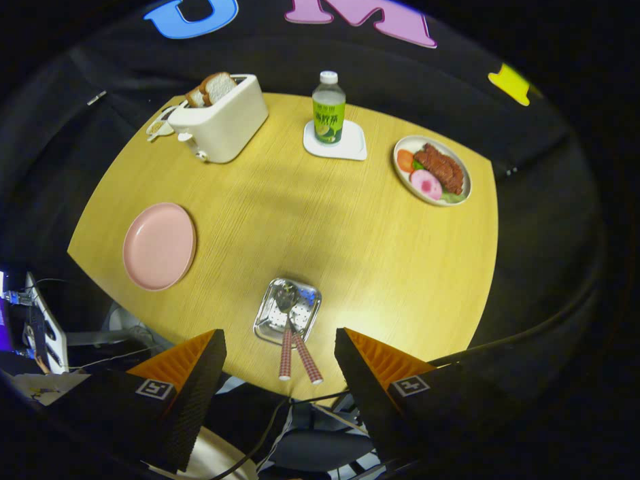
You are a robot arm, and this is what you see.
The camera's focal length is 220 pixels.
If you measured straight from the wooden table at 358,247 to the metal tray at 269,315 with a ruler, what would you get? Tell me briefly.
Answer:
About 20.3 cm apart.
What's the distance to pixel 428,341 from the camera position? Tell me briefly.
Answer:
Its depth is about 34.9 cm.
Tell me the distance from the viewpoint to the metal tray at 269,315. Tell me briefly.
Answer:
Close to 33.5 cm.
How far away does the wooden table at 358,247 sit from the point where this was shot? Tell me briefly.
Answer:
It's roughly 39.7 cm from the lens.
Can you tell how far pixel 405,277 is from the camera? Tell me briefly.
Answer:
That's 38.3 cm.
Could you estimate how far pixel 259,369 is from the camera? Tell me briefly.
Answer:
The camera is 32.9 cm from pixel 259,369.
